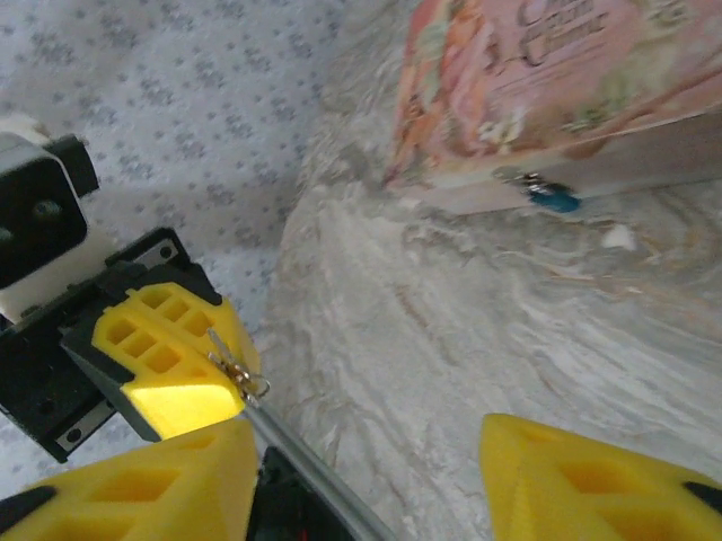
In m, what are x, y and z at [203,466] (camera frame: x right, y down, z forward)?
(-0.026, 0.031, 0.070)

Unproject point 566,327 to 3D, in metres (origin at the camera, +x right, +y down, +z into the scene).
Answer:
(0.146, 0.040, 0.312)

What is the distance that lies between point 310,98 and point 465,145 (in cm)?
55.2

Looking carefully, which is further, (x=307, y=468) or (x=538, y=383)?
(x=307, y=468)

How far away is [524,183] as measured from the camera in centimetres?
29.5

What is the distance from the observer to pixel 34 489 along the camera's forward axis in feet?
0.212

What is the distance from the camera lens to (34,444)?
58.1 centimetres

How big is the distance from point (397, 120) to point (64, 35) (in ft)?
1.660

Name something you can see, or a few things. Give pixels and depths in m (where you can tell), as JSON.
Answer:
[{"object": "white scrap", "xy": [617, 237], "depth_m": 0.298}, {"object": "key ring", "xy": [246, 381]}, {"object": "pink box", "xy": [542, 79], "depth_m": 0.270}, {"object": "tiny bluish padlock", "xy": [553, 200], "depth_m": 0.304}]

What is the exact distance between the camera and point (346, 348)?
516 mm

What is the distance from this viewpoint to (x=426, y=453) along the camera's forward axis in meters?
0.389

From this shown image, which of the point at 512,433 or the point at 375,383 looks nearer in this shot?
the point at 512,433

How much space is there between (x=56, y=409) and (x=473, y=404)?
11.34 inches

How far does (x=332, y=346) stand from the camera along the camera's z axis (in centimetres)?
54.3

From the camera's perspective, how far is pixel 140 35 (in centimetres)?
62.9

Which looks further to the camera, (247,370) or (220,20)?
(220,20)

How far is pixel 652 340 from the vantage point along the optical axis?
26.8 centimetres

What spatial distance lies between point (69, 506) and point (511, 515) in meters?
0.068
